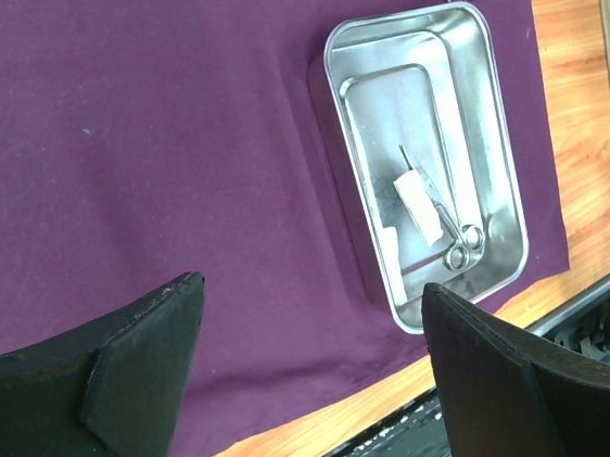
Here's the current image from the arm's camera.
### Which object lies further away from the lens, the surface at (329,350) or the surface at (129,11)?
surface at (329,350)

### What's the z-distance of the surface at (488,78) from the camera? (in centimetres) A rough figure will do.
36

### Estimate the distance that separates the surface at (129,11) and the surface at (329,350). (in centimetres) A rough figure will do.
28

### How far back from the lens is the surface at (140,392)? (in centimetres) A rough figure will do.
10

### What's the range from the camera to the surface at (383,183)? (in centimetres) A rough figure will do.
36

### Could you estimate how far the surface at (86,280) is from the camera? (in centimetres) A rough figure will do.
27

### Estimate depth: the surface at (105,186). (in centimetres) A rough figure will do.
27

